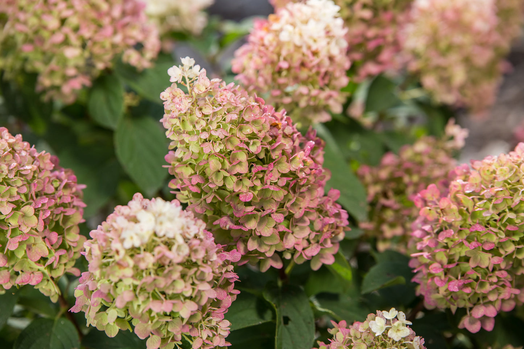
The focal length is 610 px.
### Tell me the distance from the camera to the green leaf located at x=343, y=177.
About 431 mm.

